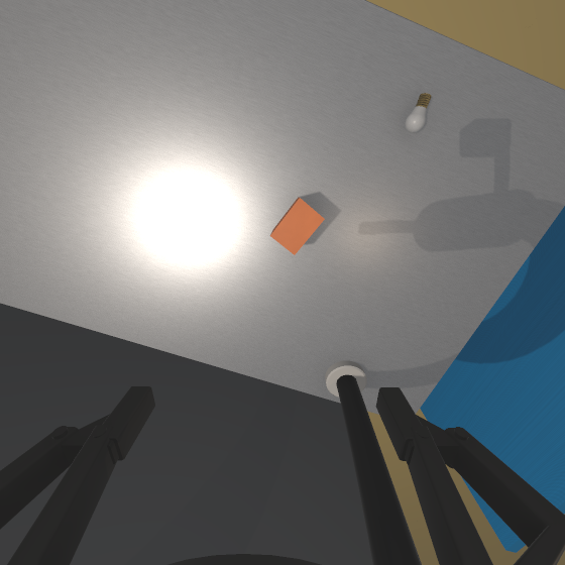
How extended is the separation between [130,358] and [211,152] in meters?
0.594

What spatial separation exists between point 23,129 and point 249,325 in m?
0.511

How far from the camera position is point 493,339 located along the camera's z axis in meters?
0.548

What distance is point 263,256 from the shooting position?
46.6 cm

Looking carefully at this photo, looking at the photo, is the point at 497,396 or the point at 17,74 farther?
the point at 497,396

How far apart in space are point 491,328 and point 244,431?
632mm

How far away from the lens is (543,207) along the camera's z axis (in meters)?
0.422

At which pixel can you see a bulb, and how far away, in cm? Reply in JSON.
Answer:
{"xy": [418, 114], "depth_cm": 35.9}

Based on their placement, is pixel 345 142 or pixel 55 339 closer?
pixel 345 142

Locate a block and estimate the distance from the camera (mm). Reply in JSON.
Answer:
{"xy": [297, 226], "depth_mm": 374}

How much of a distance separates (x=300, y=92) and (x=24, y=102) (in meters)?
0.441

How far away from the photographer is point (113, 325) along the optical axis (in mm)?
529

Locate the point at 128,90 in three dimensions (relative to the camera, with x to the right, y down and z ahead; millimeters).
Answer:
(-241, -301, 381)

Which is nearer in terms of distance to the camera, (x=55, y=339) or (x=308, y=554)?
(x=308, y=554)

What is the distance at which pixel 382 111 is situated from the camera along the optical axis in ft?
1.250

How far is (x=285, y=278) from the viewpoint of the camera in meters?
0.481

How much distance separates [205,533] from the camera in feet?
1.346

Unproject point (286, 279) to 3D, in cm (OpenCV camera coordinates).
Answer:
(0.7, -0.5, 48.1)

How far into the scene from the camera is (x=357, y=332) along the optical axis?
1.696 ft
